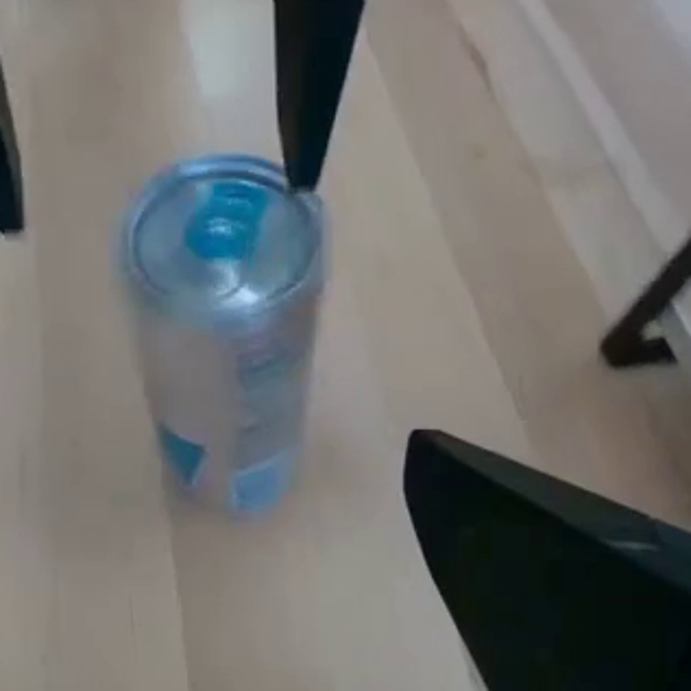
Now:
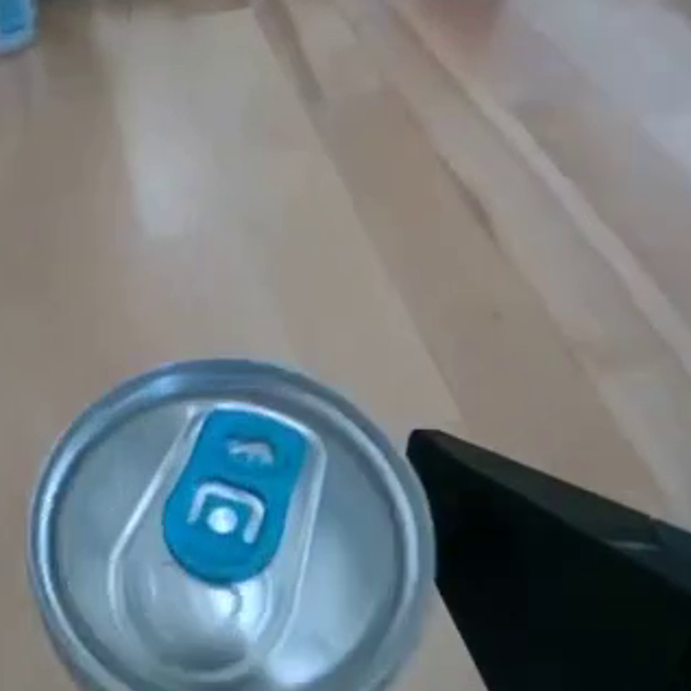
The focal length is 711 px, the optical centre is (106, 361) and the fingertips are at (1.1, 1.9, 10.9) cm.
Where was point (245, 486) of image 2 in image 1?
[234, 217]
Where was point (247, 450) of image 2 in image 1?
[236, 201]
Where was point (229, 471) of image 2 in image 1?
[225, 211]
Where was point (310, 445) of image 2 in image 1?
[270, 196]
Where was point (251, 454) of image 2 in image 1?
[239, 203]
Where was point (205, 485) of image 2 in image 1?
[213, 218]
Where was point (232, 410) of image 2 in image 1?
[228, 183]
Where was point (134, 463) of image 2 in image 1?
[175, 214]
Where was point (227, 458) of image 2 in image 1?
[225, 205]
